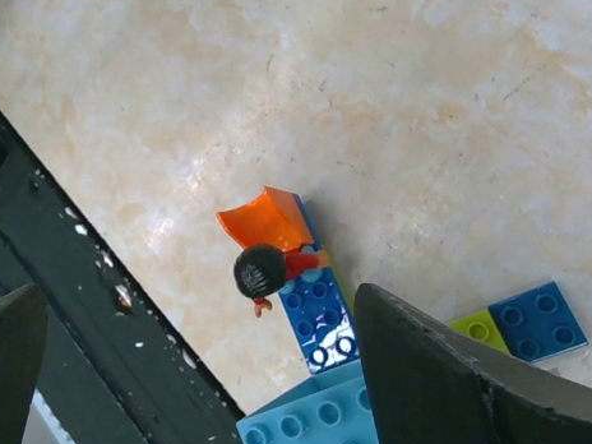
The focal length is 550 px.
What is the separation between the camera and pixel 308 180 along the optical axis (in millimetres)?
332

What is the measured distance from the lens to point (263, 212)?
0.288m

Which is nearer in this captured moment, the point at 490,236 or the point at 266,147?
the point at 490,236

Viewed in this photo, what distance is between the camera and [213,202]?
353 millimetres

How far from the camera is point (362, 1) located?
32.5 cm

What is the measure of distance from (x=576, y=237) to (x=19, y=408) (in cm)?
26.0

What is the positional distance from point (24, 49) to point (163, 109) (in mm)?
149

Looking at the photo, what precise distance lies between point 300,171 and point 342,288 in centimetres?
7.3

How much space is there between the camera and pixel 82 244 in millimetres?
387

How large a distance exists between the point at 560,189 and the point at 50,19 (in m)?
0.369

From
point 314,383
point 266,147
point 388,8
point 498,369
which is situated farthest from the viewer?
point 266,147

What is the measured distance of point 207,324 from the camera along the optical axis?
1.151ft

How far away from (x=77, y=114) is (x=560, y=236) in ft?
1.056

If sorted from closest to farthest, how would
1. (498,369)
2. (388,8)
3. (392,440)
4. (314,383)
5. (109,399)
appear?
(498,369), (392,440), (314,383), (388,8), (109,399)

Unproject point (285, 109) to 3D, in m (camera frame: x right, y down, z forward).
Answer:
(-0.008, -0.069, 0.339)

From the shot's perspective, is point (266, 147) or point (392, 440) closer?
point (392, 440)

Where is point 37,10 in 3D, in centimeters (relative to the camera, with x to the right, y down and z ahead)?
(-20.6, -16.9, 41.3)

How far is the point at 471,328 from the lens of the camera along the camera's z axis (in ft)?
0.921

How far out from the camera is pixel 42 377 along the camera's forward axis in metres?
0.388

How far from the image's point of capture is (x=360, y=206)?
321mm

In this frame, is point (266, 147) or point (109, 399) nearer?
point (266, 147)

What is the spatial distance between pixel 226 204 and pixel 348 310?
0.103 meters

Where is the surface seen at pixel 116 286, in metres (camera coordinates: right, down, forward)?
(-0.126, 0.045, 0.375)
